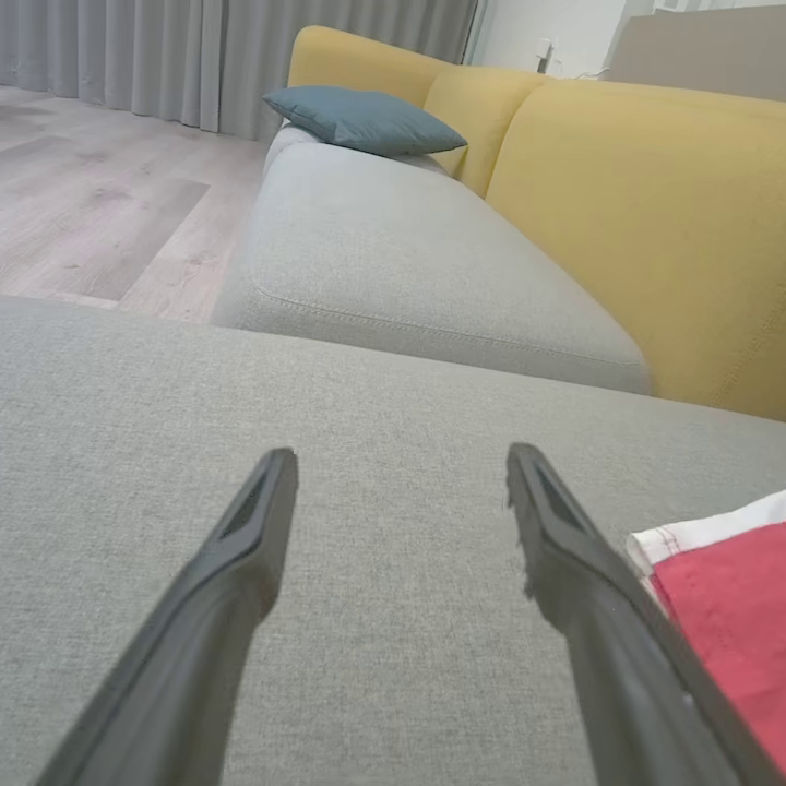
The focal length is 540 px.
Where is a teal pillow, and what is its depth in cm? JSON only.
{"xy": [367, 121], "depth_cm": 151.4}
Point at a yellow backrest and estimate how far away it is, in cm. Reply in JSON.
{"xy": [778, 233], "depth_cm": 60.0}
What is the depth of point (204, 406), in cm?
30.4
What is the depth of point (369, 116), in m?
1.532
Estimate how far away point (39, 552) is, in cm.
20.3
